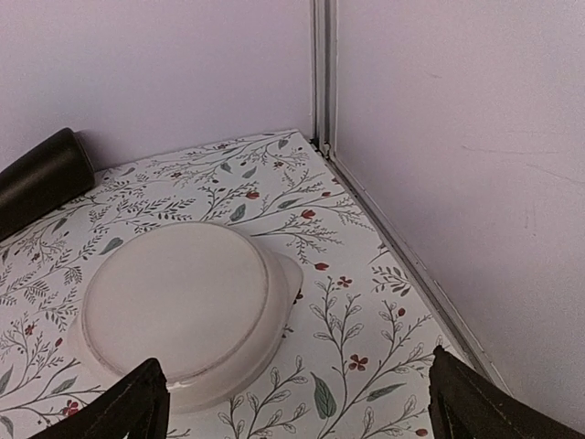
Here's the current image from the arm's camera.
What's the planar correction from the current tool axis to the black cylinder at pixel (53, 173) (cm)?
=> left 31.9cm; up 0.2cm
Question for the scene: gripper goes 4.8cm ahead in its facing direction — is the lid at pixel (177, 297) still beyond it? Answer yes or no.
=> yes
How far is the black cylinder at pixel (53, 173) from me, looking through this camera (cm)?
=> 32.6cm
Estimate the left/right move needed to align the gripper with the lid at pixel (177, 297). Answer in cm.
=> left 8.8cm
